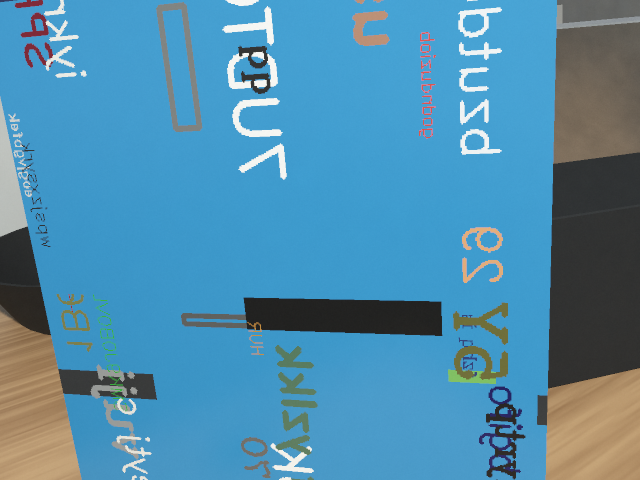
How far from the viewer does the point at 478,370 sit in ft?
0.59

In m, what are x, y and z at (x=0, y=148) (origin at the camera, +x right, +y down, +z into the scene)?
(-0.442, -0.126, 0.889)

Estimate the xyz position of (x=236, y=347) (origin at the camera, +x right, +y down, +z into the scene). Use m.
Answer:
(-0.026, 0.033, 0.198)

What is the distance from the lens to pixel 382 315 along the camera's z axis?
18.3 cm

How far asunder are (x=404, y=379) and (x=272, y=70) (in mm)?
95

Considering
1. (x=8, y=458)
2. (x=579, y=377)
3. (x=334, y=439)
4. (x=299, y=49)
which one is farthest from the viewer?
(x=579, y=377)

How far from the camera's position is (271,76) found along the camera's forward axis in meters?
0.17

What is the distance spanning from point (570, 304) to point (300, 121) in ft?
0.65

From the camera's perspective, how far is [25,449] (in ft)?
1.00

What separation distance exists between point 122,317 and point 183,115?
0.07m

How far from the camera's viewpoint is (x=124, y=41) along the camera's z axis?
17.8 cm

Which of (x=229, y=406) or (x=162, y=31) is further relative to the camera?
(x=229, y=406)

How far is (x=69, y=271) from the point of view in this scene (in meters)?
0.20

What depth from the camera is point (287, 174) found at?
0.583ft

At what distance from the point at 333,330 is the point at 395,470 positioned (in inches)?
1.93

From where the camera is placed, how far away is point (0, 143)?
2.912 feet

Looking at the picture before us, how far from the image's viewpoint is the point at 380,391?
19.1 cm

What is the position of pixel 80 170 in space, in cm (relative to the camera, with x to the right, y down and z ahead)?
(-7.2, -2.1, 19.3)

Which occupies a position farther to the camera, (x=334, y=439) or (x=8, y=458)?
(x=8, y=458)

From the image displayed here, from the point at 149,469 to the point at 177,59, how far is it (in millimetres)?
138

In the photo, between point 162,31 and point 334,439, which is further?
point 334,439

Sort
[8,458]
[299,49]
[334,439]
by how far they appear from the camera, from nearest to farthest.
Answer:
[299,49]
[334,439]
[8,458]

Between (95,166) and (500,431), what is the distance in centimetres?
14.2
